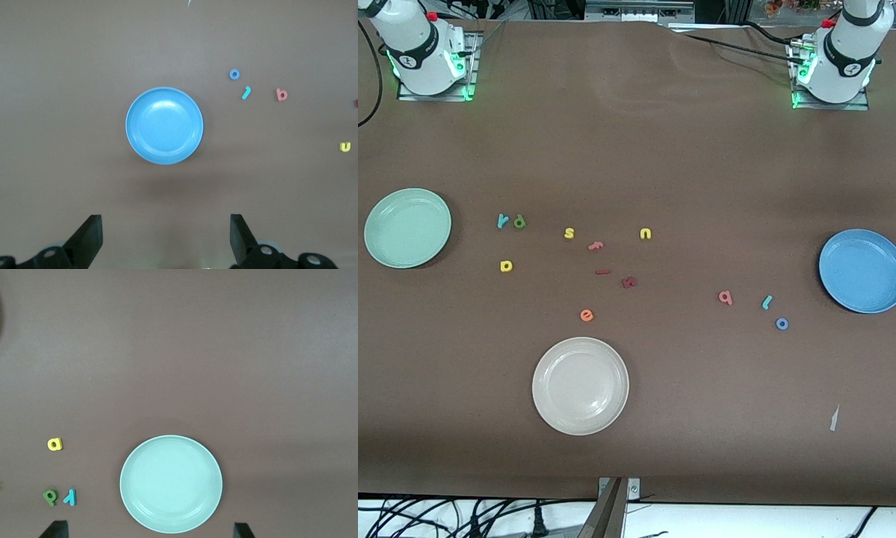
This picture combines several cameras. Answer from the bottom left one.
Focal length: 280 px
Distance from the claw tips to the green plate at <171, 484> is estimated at 401 mm.
